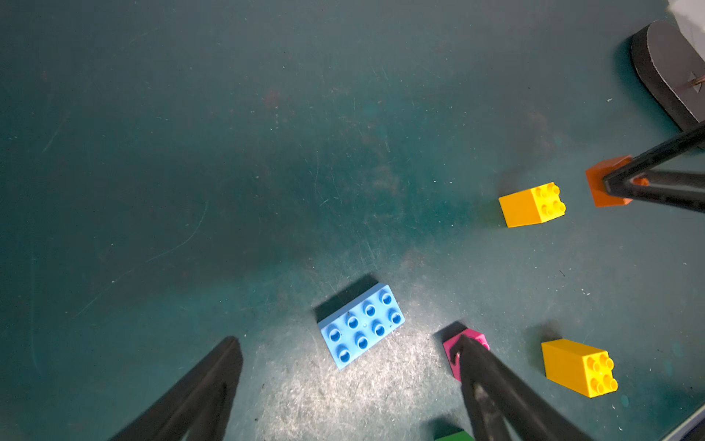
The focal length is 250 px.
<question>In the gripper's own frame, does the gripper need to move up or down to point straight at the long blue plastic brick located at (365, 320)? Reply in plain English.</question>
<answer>In the gripper's own frame, pointing straight at the long blue plastic brick located at (365, 320) requires the gripper to move down.</answer>
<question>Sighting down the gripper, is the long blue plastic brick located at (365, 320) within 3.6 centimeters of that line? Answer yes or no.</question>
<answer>no</answer>
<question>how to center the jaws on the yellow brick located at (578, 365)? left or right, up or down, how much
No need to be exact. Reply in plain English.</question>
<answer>20 centimeters right and 12 centimeters down to line up with the yellow brick located at (578, 365).</answer>
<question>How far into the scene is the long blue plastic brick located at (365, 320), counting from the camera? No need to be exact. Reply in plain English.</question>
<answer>Roughly 19 centimeters from the viewpoint.</answer>
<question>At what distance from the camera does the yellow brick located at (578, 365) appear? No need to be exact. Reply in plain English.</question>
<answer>Maybe 22 centimeters.</answer>
